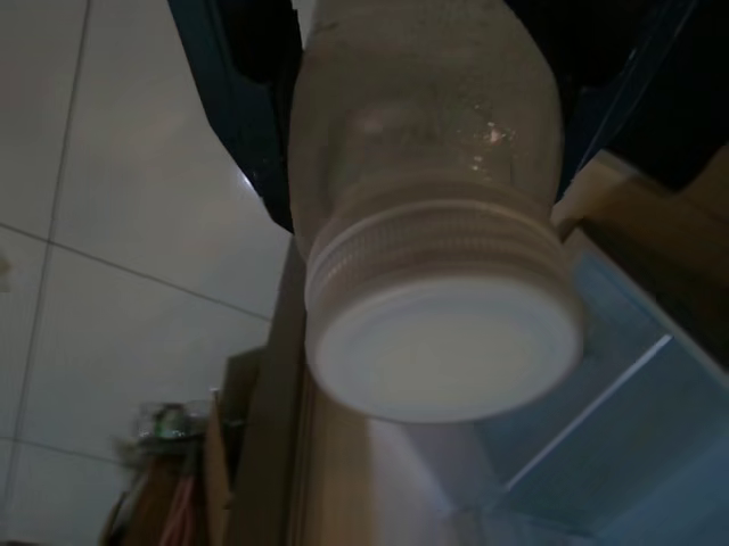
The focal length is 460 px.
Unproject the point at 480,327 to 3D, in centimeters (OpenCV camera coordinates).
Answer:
(1.6, 0.8, 6.4)

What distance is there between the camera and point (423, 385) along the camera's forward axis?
0.228 feet

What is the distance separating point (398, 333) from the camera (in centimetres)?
6.4

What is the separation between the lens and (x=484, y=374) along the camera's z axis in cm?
7.0

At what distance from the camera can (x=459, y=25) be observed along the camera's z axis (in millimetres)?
69

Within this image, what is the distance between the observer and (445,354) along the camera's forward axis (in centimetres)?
6.7

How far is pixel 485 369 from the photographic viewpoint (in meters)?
0.070

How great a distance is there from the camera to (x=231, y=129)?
0.236ft

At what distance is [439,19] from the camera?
0.070 m

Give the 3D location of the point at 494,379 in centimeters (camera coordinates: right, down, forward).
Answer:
(2.0, 1.7, 7.1)

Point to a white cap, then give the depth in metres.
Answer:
[440,329], 0.064 metres
